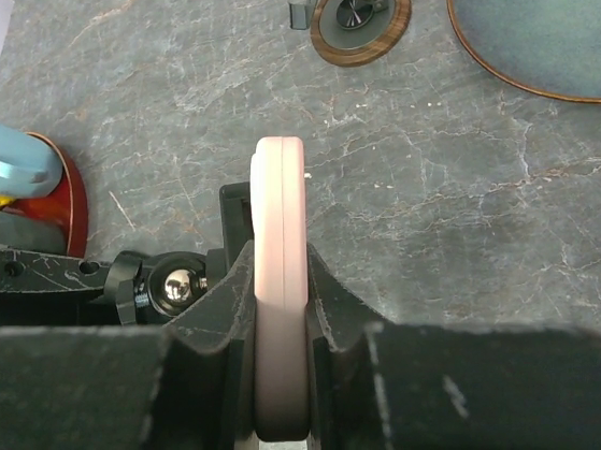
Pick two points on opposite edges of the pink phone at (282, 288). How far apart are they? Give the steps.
Physical span ≈ 1.2 cm
Endpoints: (253, 289), (307, 288)
Span in the image = √((307 − 253)² + (289 − 288)²) = 54 px
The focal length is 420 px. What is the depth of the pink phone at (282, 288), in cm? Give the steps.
Depth = focal length × physical span ÷ span in the image = 420 × 1.2 ÷ 54 = 9.3 cm
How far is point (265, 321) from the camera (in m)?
0.092
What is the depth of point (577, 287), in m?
0.263
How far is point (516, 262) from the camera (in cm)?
28.1
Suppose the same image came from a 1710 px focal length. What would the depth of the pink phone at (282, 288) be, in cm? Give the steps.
Depth = focal length × physical span ÷ span in the image = 1710 × 1.2 ÷ 54 = 38.0 cm
